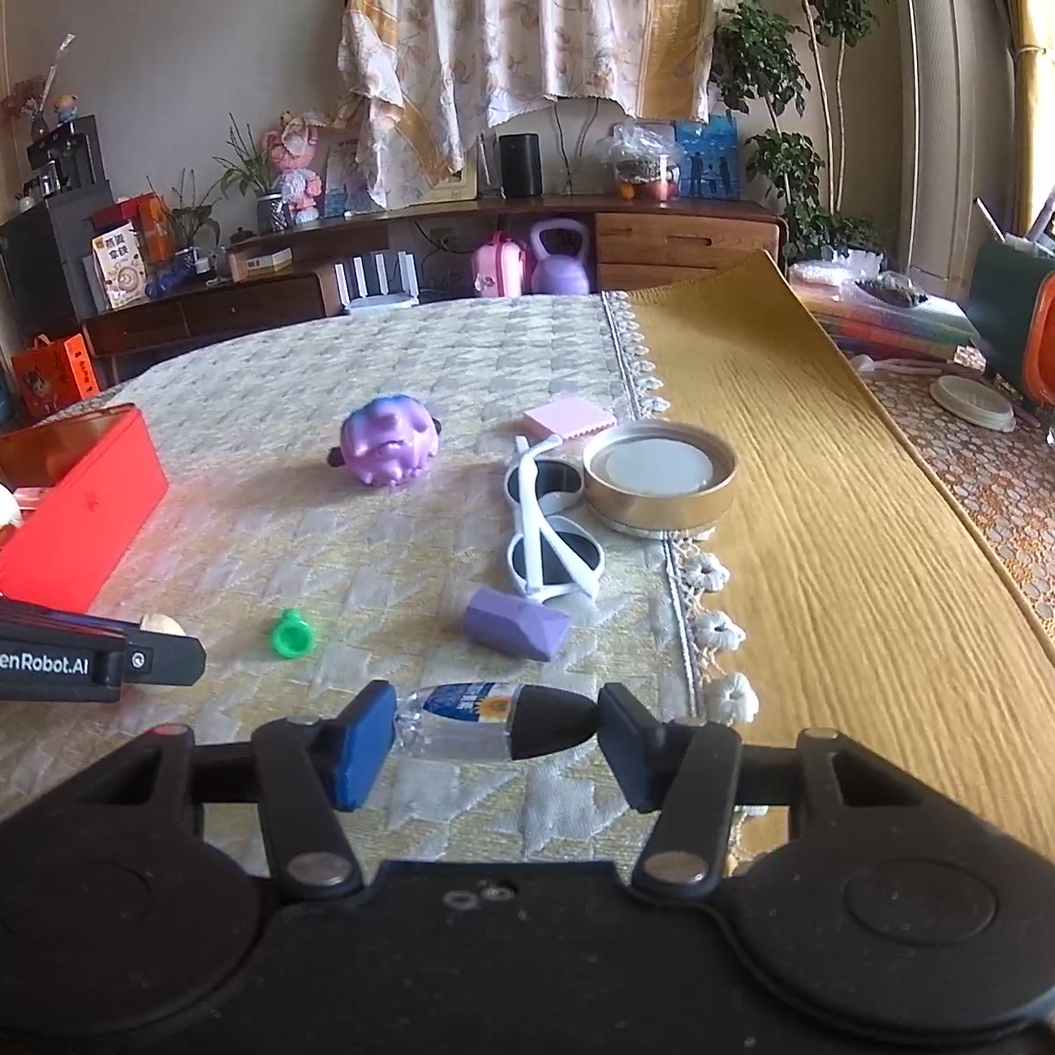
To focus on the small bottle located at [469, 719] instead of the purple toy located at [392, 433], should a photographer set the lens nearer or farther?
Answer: nearer
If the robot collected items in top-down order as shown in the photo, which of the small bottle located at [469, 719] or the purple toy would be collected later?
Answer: the small bottle
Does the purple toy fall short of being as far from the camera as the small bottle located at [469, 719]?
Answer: no
